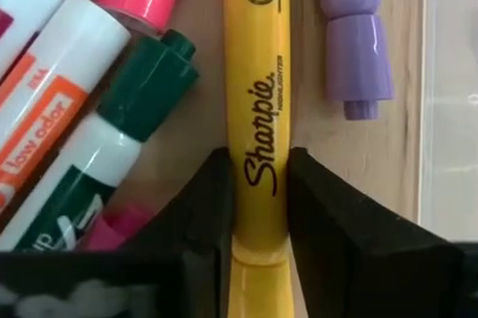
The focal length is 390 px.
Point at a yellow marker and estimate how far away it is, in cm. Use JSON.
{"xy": [254, 72], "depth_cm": 9.4}
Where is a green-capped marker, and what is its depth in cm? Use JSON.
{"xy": [107, 160], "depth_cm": 9.0}
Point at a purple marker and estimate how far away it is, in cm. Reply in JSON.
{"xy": [348, 13], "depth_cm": 10.3}
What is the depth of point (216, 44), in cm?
10.7
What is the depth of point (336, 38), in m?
0.105
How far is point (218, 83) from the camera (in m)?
0.106
